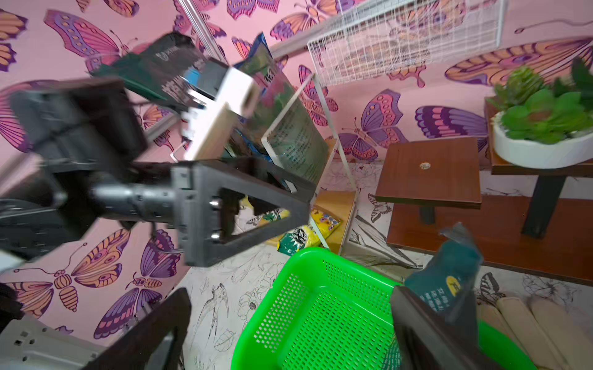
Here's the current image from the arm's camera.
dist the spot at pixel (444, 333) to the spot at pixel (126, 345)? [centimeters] ~10.1 cm
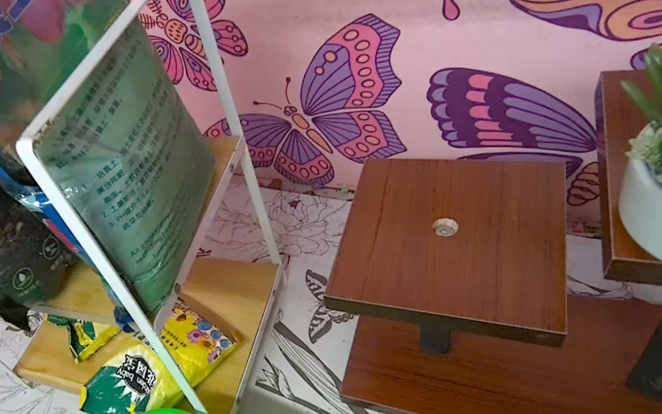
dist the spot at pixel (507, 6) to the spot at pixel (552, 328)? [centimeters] ~29.9 cm
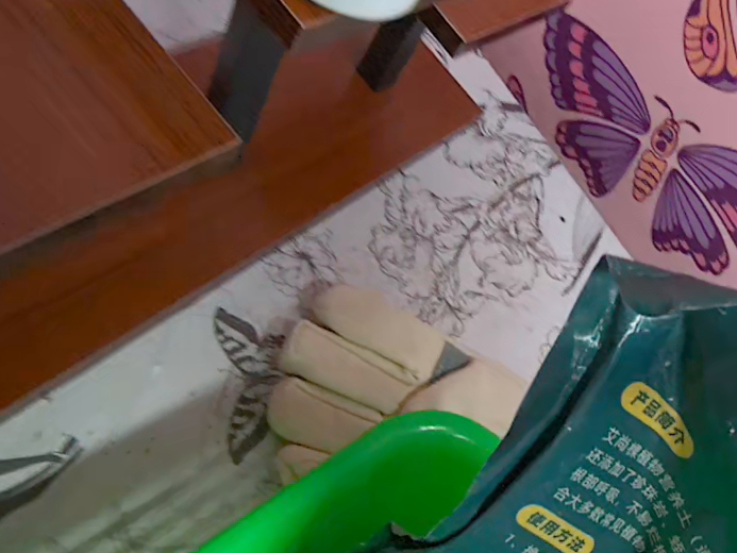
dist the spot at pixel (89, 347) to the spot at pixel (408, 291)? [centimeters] ~20.4 cm
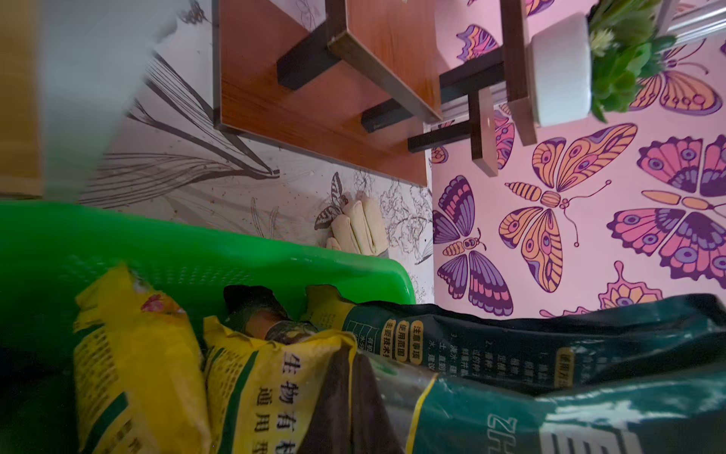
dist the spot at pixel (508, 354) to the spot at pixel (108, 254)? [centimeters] ~23.0 cm
